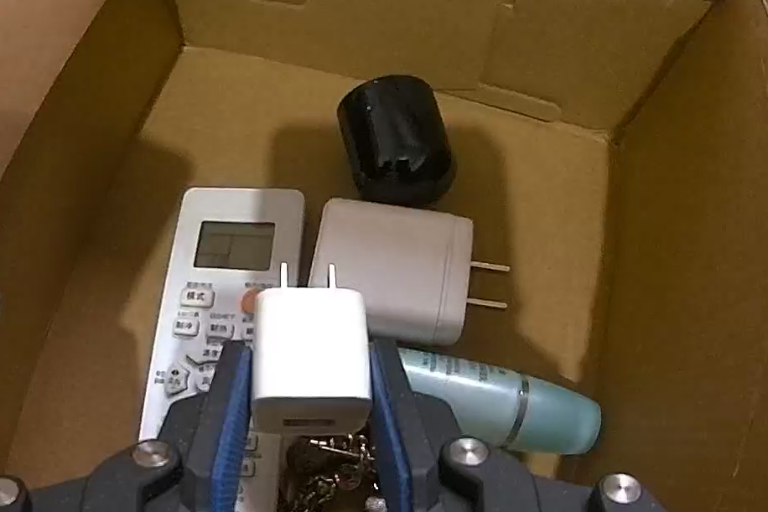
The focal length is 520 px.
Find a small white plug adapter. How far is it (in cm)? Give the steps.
Pixel: (311, 343)
Edges: (253, 349), (368, 349)
Size in the image = 368 − 253 = 115 px
Physical size ≈ 2.6 cm
Depth = focal length × physical size ÷ size in the image = 520 × 2.6 ÷ 115 = 11.8 cm
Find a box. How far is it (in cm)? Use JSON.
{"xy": [181, 25], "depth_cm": 22.5}
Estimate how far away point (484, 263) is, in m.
0.18
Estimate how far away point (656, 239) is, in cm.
14.6
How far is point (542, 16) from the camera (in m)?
0.16
